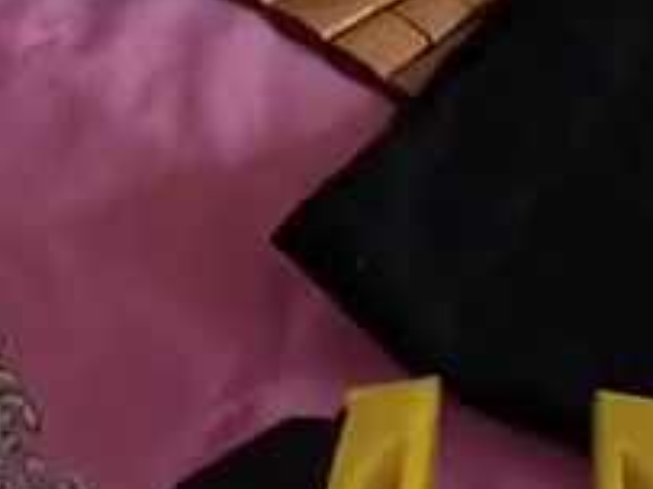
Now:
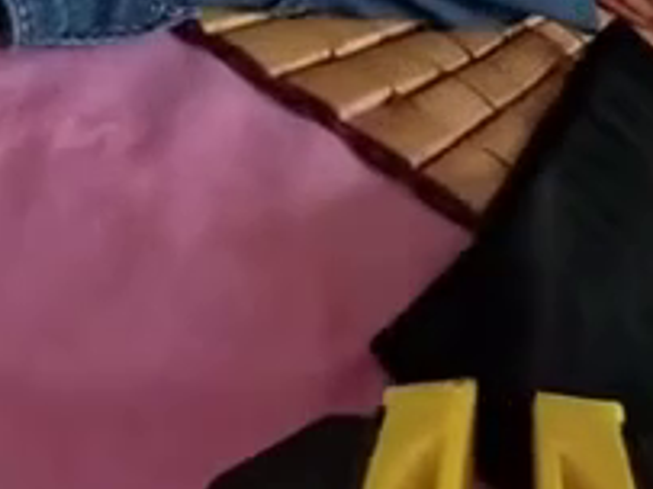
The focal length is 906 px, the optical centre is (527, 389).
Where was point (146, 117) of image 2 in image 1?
[93, 15]
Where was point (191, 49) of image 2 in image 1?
out of view
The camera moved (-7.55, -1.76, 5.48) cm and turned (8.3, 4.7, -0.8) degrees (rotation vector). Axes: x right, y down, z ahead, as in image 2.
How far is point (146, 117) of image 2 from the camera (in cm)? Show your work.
Match in image 1: (93, 15)
Lens distortion: too large to triangulate
Depth: about 27.4 cm
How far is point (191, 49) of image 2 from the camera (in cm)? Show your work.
Match in image 1: out of view, so can't triangulate
Depth: about 31.6 cm
